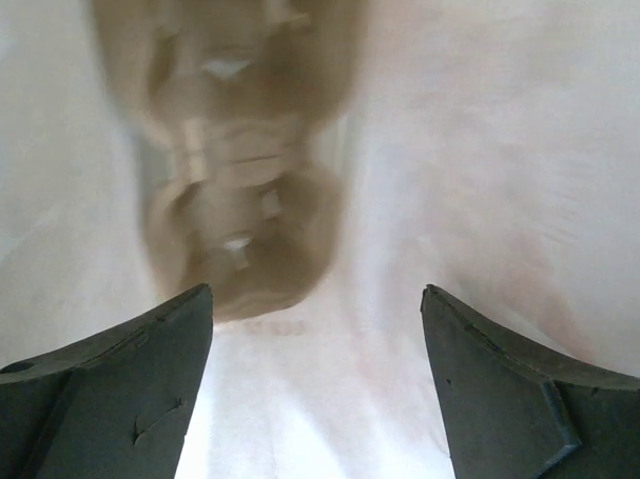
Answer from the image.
What is the distance between the camera and the spot at (132,370) in inches?
Depth: 4 inches.
the spot at (521,420) further than 1 inch from cam
yes
Let me know the depth of the spot at (76,478). Measure in inches.
About 3 inches from the camera.
How far back from the lens is the spot at (528,359) in inches?
Estimated at 3 inches.
Depth check: which is nearer the camera, the spot at (571,384) or the spot at (482,339)?
Going with the spot at (571,384).
what is distance between the spot at (528,359) and the spot at (132,370)
Measure in inches.
Best guess: 3 inches.
distance the spot at (521,420) and the spot at (438,350)
Measure in inches.
Estimated: 2 inches.
